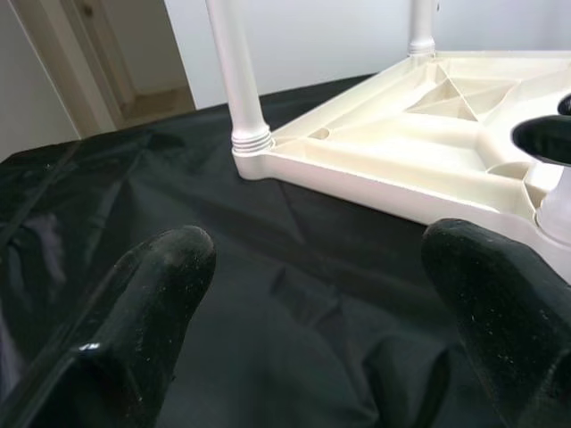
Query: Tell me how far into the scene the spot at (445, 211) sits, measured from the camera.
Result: Around 268 millimeters.
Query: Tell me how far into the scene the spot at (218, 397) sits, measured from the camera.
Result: Around 185 millimeters.
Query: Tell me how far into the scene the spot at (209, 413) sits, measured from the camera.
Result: Around 179 millimeters.
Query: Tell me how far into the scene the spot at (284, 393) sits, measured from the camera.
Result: Around 182 millimeters.
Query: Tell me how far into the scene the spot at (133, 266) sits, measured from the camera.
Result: Around 72 millimeters.
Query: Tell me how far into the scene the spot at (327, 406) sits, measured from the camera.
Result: Around 176 millimeters.
